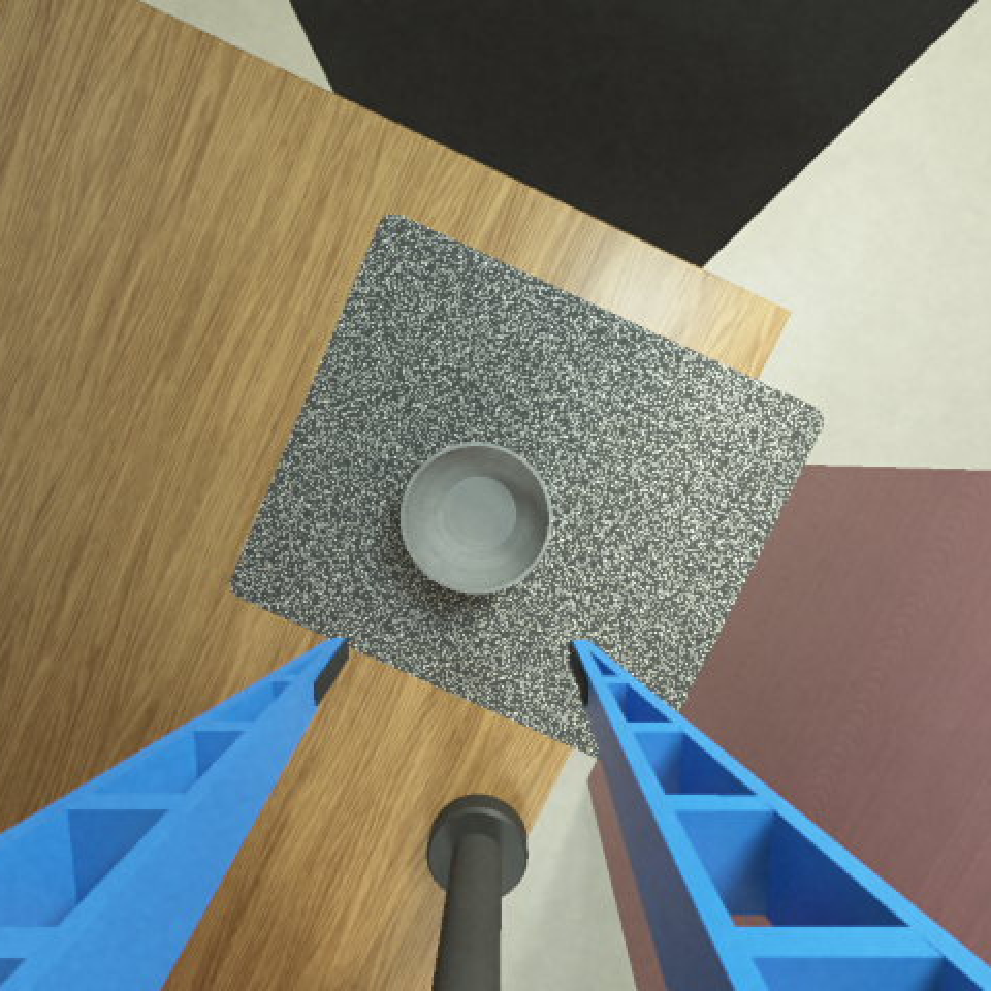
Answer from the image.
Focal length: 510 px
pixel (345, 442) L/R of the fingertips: Left.
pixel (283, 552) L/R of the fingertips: Left.
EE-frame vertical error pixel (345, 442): 5.5 centimeters up.
